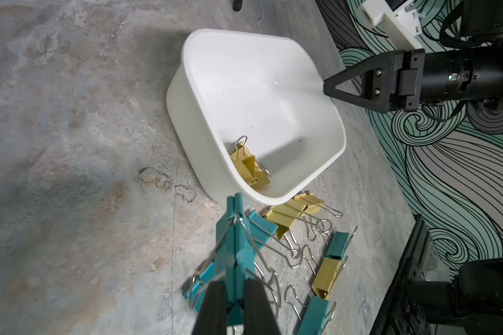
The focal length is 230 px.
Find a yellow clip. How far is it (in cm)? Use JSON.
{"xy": [332, 266], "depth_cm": 29.7}
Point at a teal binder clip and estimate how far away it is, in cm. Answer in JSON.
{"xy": [316, 318], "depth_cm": 25.2}
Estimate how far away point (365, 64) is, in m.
0.285
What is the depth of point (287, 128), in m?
0.359
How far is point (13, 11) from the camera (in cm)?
17.9
